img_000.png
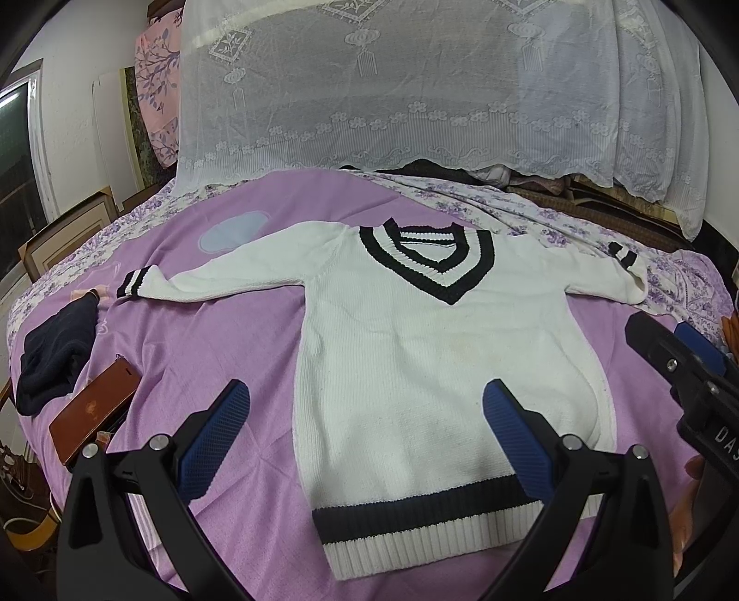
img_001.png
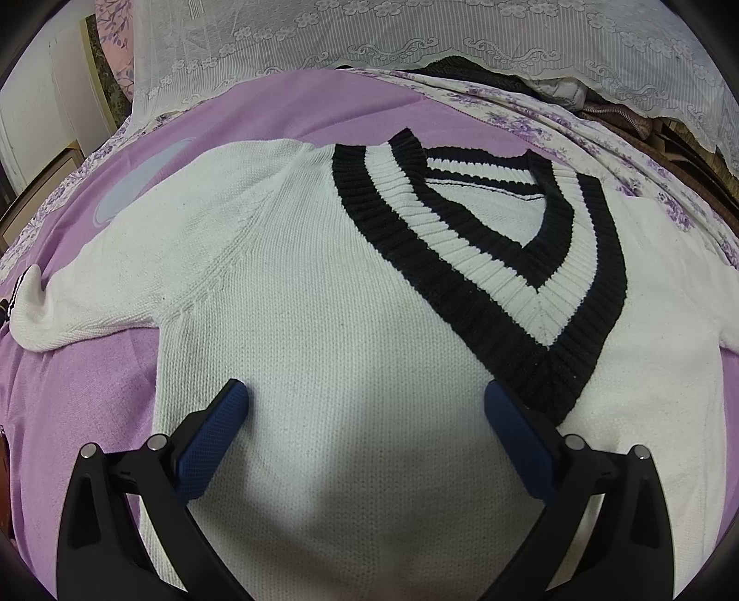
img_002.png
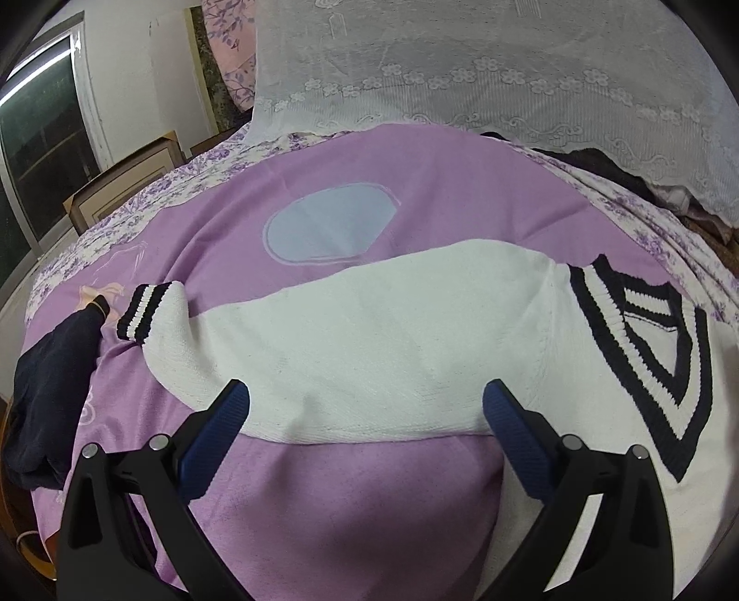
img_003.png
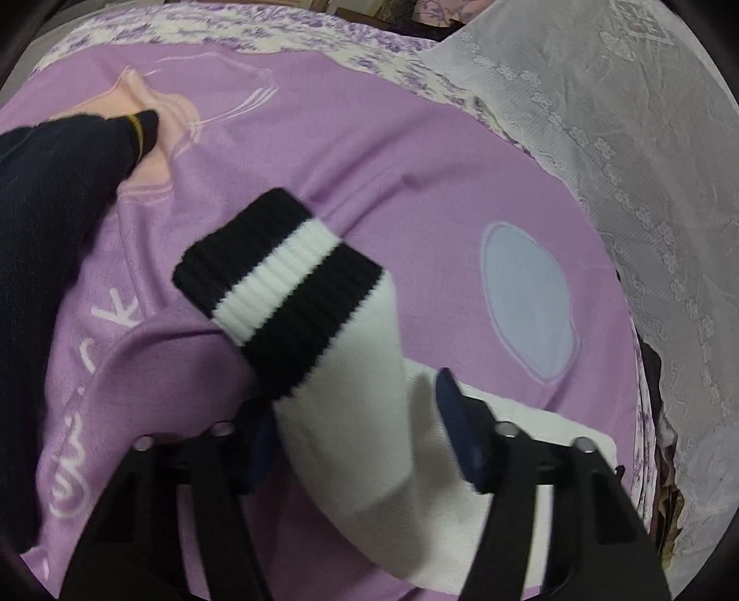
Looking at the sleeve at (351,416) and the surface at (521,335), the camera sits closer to the sleeve at (351,416).
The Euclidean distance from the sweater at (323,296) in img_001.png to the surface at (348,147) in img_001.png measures 14.2 centimetres.
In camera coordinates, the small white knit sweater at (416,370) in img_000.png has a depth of 25.5 centimetres.
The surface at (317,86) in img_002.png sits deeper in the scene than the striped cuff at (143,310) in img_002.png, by 37.2 centimetres.
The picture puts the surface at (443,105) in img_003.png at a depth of 28.6 centimetres.
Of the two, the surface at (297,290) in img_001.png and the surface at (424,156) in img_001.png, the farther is the surface at (424,156) in img_001.png.
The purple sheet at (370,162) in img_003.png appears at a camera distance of 16.4 centimetres.
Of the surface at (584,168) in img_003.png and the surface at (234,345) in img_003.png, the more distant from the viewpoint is the surface at (584,168) in img_003.png.
